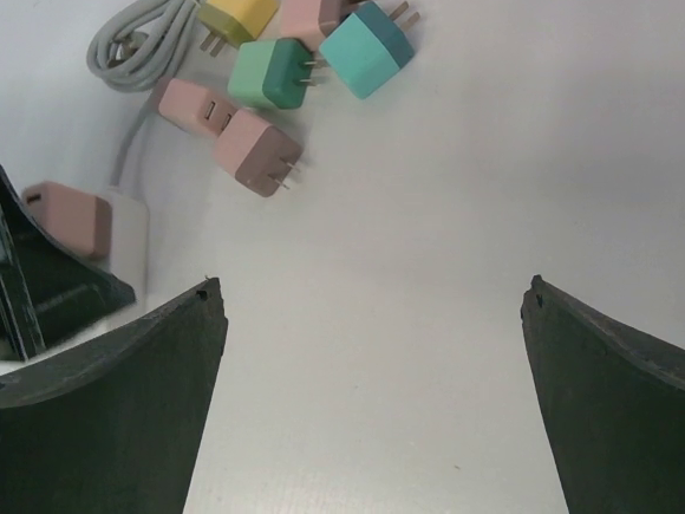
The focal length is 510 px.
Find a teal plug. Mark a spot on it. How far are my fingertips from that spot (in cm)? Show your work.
Where the fingertips would meet: at (374, 288), depth ~ 14.9 cm
Teal plug: at (366, 50), depth ~ 30.3 cm
Ahead = object depth - fingertip depth = 30.3 - 14.9 = 15.4 cm
Right of the fingertips ~ -0.6 cm
Down from the fingertips ~ -12.4 cm
Straight-line distance = sqrt(ahead**2 + right**2 + down**2) = sqrt(15.4**2 + (-0.6)**2 + (-12.4)**2) = 19.8 cm
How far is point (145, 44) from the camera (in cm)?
37.5
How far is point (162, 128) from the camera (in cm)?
38.6
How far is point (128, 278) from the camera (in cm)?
33.6
